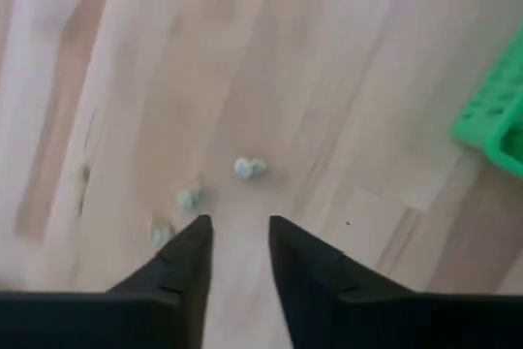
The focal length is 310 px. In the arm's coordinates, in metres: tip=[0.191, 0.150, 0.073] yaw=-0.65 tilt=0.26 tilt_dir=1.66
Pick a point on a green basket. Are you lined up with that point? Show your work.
Green basket: at (488, 127)
Spot straight below the gripper: (258, 187)
Gap right in the picture ≈ 0.093 m
Gap up in the picture ≈ 0.036 m
Picture right, in the arm's axes = (cos(yaw), sin(yaw)) = (cos(-0.65), sin(-0.65)) = (0.796, -0.605)
Picture up, in the arm's axes = (-sin(yaw), cos(yaw)) = (0.605, 0.796)
Move = gap right * picture right + gap up * picture up = 0.093 * (0.796, -0.605) + 0.036 * (0.605, 0.796) = (0.096, -0.028) m
New position = tip + move = (0.191, 0.150) + (0.096, -0.028) = (0.287, 0.122) m
Length of the move = sqrt(0.096^2 + (-0.028)^2) = 0.100 m
Lined up (within 0.02 m)? 0.100 >= 0.02, so no
